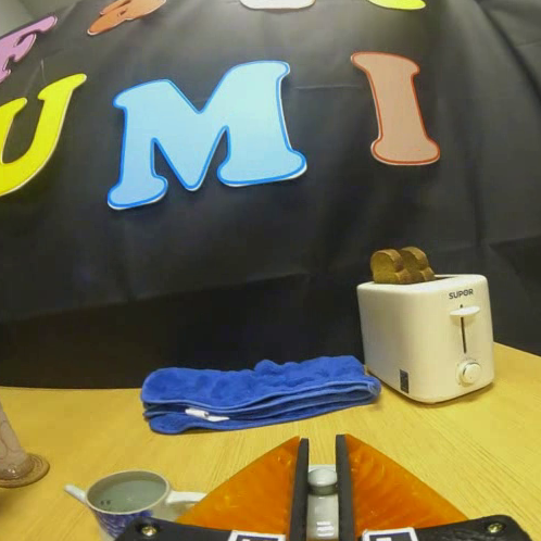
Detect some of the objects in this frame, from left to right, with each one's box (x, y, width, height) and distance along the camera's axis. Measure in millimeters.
1. colorful letter cutout: [108, 61, 198, 149]; 613 mm
2. blue towel: [141, 355, 239, 78]; 447 mm
3. colorful letter cutout: [351, 52, 89, 113]; 666 mm
4. white toaster: [356, 275, 138, 127]; 396 mm

